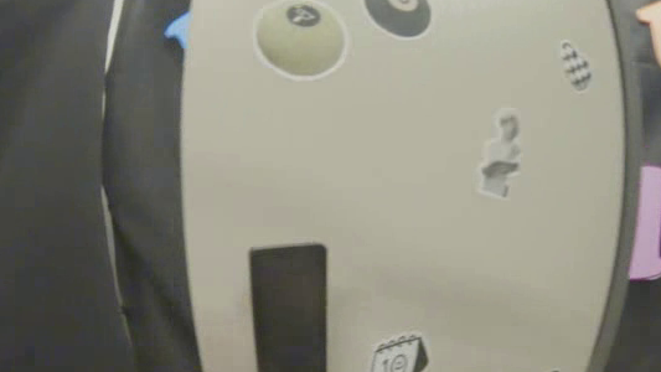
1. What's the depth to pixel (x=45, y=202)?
Its depth is about 867 millimetres.
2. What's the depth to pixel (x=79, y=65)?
Its depth is about 958 millimetres.
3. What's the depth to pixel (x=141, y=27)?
Its depth is about 1068 millimetres.
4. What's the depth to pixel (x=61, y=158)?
Its depth is about 913 millimetres.
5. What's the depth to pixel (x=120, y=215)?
Its depth is about 1021 millimetres.
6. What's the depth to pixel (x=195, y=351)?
Its depth is about 986 millimetres.
